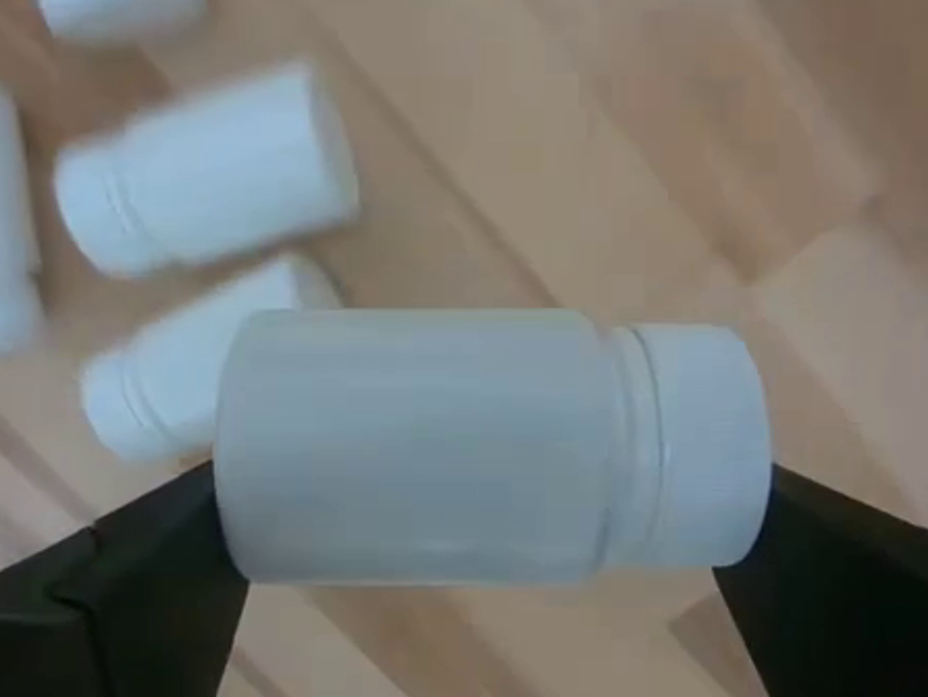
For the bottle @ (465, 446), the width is 3.6 cm.
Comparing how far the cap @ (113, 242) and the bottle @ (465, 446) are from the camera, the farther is the cap.
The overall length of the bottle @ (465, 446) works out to 6.8 cm.
